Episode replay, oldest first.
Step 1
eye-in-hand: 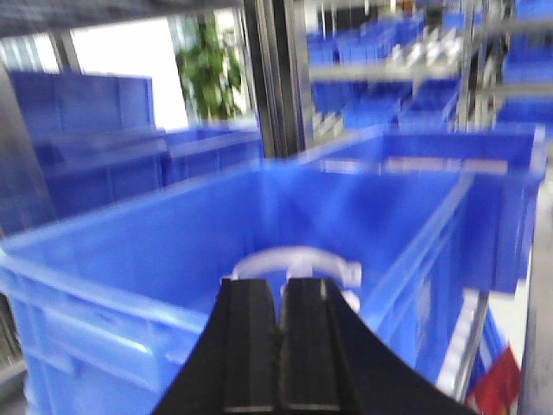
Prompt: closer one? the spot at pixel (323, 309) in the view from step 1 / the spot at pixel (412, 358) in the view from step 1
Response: The spot at pixel (323, 309) in the view from step 1, it seems.

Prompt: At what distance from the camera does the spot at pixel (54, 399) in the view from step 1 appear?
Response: About 353 millimeters.

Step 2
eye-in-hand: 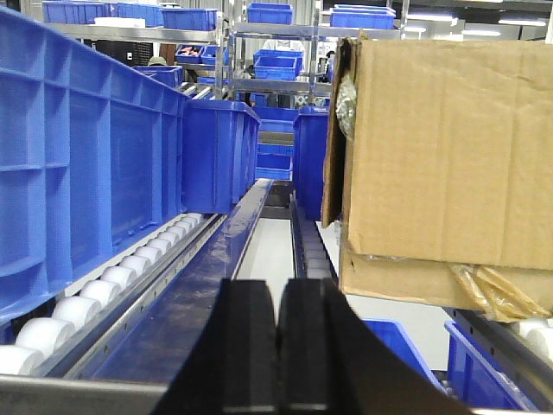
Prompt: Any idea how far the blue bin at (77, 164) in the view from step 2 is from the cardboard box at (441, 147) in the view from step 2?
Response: I get 264 millimeters.

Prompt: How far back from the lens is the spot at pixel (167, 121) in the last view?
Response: 535 millimeters or so.

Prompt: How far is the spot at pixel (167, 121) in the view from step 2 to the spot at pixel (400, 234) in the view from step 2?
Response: 340 millimeters or so.

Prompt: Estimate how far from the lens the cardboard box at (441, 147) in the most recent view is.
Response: About 303 millimeters from the camera.

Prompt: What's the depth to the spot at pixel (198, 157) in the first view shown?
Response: About 837 millimeters from the camera.

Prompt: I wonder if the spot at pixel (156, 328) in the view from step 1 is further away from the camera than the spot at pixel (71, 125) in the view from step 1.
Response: No.

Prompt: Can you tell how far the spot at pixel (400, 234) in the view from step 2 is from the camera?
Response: About 310 millimeters.

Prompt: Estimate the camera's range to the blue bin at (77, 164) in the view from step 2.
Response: Roughly 320 millimeters.

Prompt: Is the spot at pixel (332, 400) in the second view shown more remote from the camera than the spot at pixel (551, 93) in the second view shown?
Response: No.

